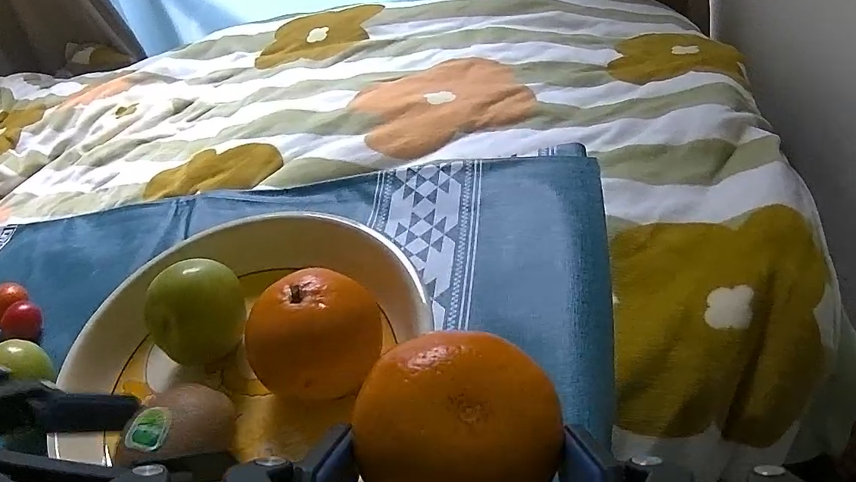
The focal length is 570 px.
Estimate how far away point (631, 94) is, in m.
0.756
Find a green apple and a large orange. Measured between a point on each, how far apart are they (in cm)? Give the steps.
Green apple: at (196, 298), depth ≈ 24.4 cm
Large orange: at (456, 424), depth ≈ 11.7 cm
Gap across the image ≈ 12.3 cm
Depth gap = 24.4 - 11.7 = 12.7 cm
Straight-line distance = √(gap across the image² + depth gap²) = √(12.3² + 12.7²) = 17.7 cm
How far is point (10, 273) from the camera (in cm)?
38.0
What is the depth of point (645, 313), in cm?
49.6
